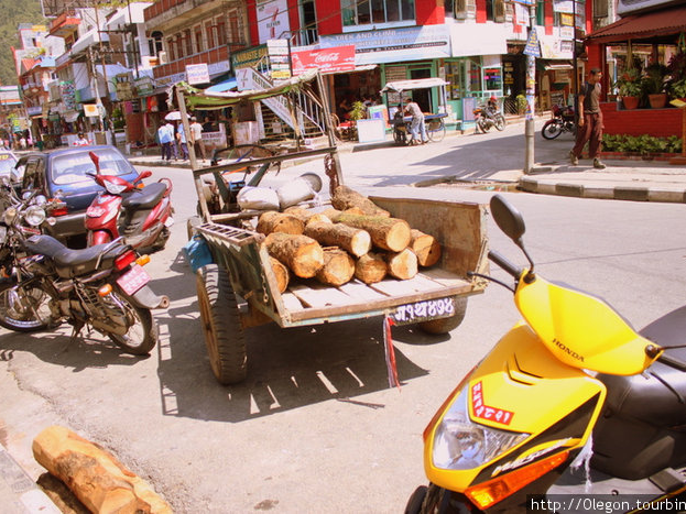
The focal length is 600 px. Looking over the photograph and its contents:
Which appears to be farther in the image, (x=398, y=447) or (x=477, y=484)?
(x=398, y=447)

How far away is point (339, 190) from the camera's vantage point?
5680mm

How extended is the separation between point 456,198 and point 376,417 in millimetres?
7565

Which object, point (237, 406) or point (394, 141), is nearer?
point (237, 406)

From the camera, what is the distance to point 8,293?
5795 mm

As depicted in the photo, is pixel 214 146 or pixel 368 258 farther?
pixel 214 146

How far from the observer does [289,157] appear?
6.06 m

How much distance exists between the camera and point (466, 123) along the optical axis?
89.0ft

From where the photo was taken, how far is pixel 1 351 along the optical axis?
18.3 ft

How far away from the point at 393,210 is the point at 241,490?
296 cm

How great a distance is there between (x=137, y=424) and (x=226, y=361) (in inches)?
27.2

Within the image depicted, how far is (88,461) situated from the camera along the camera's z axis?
3056 mm

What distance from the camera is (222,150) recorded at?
669 cm

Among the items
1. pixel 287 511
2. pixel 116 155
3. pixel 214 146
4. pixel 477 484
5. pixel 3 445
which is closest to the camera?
pixel 477 484

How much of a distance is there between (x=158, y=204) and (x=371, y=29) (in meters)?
20.5

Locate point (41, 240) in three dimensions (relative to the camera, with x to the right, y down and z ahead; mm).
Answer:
(-2662, -146, 5237)

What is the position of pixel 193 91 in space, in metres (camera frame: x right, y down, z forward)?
(-1.46, -1.61, 5.79)

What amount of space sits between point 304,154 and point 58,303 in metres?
2.65

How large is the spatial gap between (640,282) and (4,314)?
6.11 metres

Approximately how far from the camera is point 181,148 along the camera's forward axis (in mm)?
26220

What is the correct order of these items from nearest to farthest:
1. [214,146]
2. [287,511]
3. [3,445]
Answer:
[287,511]
[3,445]
[214,146]

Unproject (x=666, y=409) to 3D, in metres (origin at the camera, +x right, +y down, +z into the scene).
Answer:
(1.08, 0.51, 1.99)

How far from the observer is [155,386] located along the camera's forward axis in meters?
4.44
